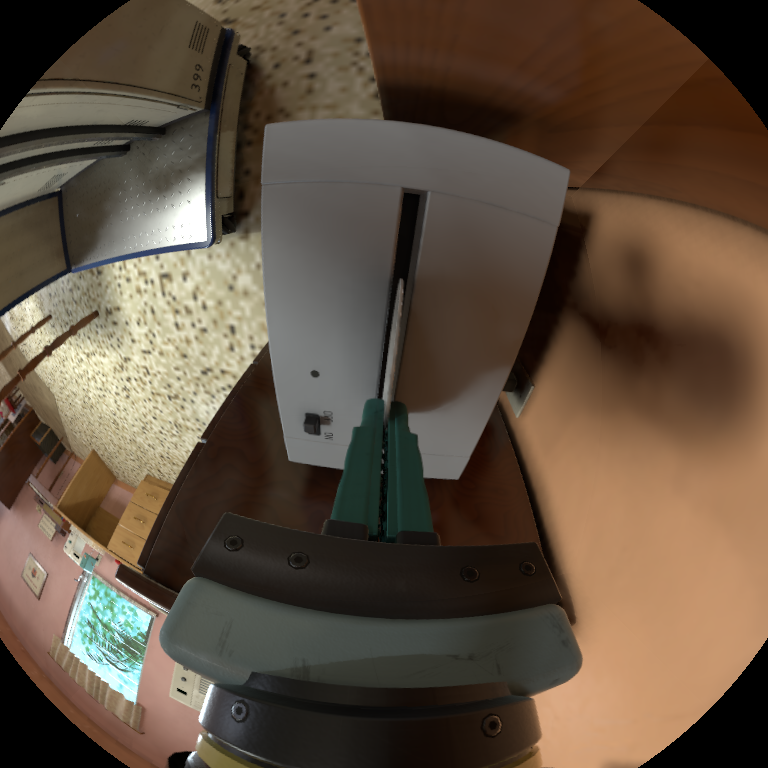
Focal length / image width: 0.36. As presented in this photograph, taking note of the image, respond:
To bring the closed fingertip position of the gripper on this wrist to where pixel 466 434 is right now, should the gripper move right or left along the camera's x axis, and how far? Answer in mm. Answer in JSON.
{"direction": "right", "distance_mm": 79}

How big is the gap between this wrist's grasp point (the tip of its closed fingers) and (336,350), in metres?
0.070

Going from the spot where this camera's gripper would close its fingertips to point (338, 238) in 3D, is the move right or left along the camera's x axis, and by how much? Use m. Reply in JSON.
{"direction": "left", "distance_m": 0.029}

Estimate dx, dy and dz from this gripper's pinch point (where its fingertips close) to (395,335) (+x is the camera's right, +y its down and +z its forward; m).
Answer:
(0.005, -0.040, -0.037)

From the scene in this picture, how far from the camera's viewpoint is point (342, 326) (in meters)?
0.196

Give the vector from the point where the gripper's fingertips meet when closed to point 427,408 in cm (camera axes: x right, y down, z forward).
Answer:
(3.7, 0.4, 7.2)

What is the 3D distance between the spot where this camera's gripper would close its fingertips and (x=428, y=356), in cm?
6.5

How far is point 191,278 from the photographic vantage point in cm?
69.8

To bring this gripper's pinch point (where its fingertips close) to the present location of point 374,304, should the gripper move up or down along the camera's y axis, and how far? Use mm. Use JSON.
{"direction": "up", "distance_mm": 72}

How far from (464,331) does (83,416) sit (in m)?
2.685

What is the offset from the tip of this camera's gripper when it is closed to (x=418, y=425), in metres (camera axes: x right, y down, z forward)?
(0.031, 0.021, 0.085)

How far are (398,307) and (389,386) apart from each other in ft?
0.132

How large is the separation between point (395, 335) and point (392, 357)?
0.011m

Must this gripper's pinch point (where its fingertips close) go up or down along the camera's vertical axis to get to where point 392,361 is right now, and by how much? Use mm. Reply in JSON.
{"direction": "up", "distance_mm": 28}

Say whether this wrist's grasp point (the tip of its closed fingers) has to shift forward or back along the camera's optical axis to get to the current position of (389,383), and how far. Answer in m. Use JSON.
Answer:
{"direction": "back", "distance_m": 0.037}

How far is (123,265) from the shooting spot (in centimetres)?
64.1

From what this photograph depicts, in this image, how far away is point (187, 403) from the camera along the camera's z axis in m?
1.035

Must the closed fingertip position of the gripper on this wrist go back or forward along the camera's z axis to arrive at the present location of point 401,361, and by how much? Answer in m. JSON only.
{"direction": "forward", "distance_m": 0.045}

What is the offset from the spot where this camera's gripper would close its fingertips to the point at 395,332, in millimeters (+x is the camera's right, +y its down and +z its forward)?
(5, -42, -37)

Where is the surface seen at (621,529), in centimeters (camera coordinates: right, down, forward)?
(23.0, 14.1, 17.1)
